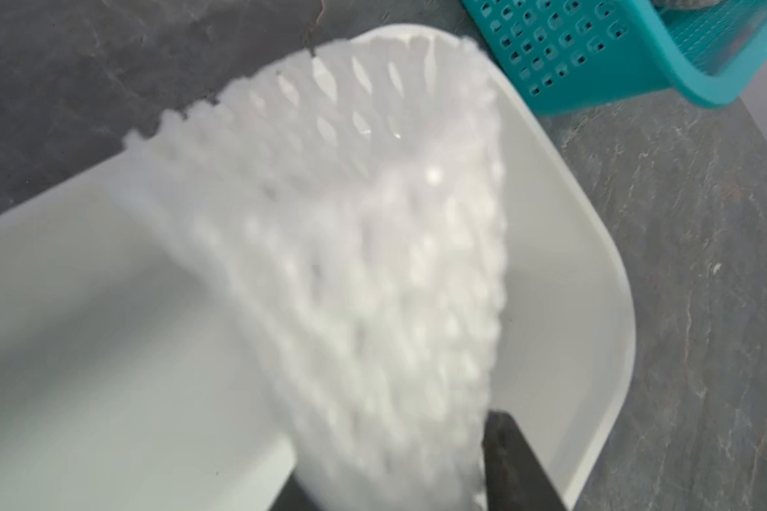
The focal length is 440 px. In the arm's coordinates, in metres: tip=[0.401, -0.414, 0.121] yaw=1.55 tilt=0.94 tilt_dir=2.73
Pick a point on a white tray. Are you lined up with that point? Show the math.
White tray: at (25, 427)
Where the gripper would land if it went straight down: (294, 412)
Error right in the picture ≈ -0.085 m
Error up in the picture ≈ -0.002 m
Picture right, in the arm's axes = (cos(yaw), sin(yaw)) = (cos(1.55), sin(1.55)) = (0.021, 1.000)
Picture up, in the arm's axes = (-sin(yaw), cos(yaw)) = (-1.000, 0.021)
Move = error right × picture right + error up × picture up = -0.085 × (0.021, 1.000) + (-0.002) × (-1.000, 0.021) = (0.000, -0.085) m
Goal = tip + move = (0.401, -0.414) + (0.000, -0.085) = (0.401, -0.499) m
Length of the move = √(0.000² + (-0.085)²) = 0.085 m
Lined up (within 0.02 m)? 0.085 ≥ 0.02, so no
